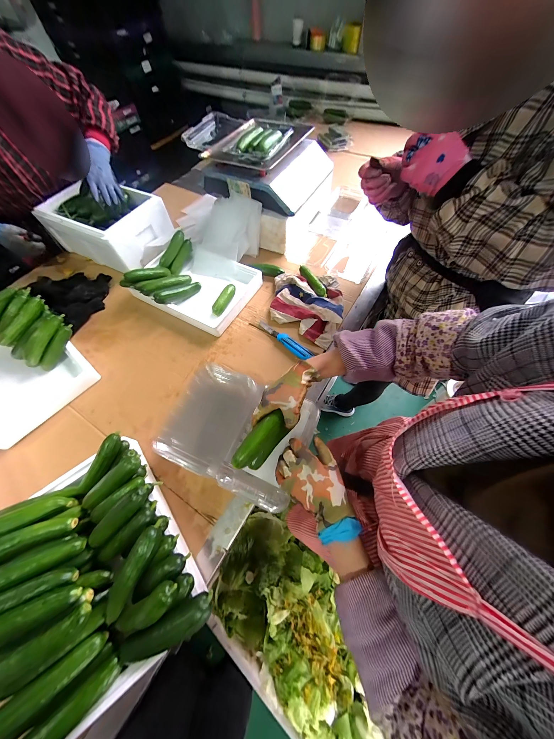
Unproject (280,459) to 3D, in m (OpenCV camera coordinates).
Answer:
(0.007, 0.158, 0.411)

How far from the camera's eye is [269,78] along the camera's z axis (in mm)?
1553

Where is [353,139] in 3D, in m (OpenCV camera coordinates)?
(0.444, -1.330, 1.351)

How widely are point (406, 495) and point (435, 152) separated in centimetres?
51.4

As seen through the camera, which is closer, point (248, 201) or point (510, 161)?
point (510, 161)

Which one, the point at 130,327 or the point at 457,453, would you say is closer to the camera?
the point at 457,453

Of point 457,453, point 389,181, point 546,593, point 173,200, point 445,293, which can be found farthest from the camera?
point 173,200

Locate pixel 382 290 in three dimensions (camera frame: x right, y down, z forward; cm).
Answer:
(35.4, -26.6, 78.8)

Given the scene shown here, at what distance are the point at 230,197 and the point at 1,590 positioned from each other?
0.998 meters

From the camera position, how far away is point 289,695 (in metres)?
0.624

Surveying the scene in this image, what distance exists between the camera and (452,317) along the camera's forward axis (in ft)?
1.031

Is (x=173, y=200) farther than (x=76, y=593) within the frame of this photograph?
Yes

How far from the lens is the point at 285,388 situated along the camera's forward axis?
1.263ft

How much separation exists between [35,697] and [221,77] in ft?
10.151

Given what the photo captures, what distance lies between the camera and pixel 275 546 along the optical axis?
0.740 m

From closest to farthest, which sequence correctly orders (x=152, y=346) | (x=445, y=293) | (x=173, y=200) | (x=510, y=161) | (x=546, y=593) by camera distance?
1. (x=546, y=593)
2. (x=510, y=161)
3. (x=445, y=293)
4. (x=152, y=346)
5. (x=173, y=200)

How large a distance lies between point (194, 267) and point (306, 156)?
0.662 meters

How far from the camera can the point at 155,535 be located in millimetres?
373

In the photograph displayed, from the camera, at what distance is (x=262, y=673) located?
2.150 ft

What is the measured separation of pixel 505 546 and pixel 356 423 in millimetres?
1274

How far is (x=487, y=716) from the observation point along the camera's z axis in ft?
0.506

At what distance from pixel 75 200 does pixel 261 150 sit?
2.051ft

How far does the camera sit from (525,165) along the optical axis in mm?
368
